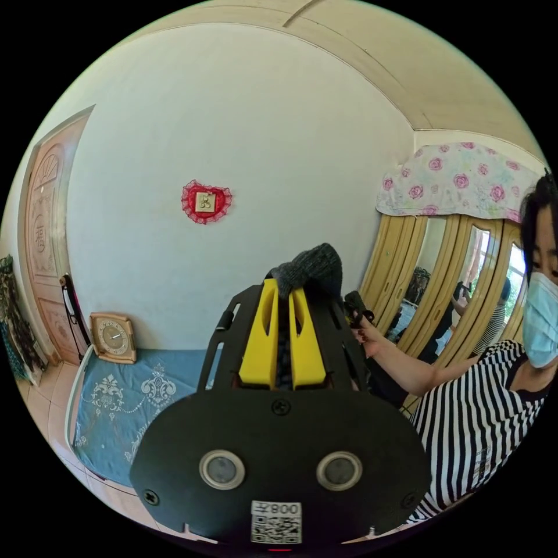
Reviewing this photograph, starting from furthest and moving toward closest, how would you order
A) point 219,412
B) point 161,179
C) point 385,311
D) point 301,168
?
point 385,311, point 301,168, point 161,179, point 219,412

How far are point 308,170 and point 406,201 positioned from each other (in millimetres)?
796

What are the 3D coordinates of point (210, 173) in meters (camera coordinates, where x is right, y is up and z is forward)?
(-0.374, 0.578, 0.697)

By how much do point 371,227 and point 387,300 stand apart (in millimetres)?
647

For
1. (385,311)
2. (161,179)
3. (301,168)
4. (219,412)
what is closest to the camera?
(219,412)

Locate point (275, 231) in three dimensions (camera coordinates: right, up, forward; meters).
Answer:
(-0.041, 0.319, 0.975)

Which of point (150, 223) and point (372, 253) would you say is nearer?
point (150, 223)

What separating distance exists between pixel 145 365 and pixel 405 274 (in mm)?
1995

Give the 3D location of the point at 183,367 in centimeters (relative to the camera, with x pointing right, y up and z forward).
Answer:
(-67.1, -57.0, 90.9)

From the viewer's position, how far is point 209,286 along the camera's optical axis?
3.124 feet

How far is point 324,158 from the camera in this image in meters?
0.872

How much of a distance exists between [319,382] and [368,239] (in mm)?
1528

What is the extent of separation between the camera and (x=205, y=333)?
3.522 feet

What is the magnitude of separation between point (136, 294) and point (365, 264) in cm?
184.2

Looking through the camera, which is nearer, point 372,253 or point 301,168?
point 301,168

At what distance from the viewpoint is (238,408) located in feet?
0.150

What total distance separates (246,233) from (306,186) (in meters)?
0.480

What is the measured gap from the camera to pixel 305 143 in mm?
787

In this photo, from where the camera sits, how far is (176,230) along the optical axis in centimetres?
75.1

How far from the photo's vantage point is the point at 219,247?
884mm

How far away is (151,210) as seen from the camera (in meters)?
0.647

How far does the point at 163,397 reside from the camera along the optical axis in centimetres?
65.4

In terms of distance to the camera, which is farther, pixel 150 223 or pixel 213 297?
pixel 213 297
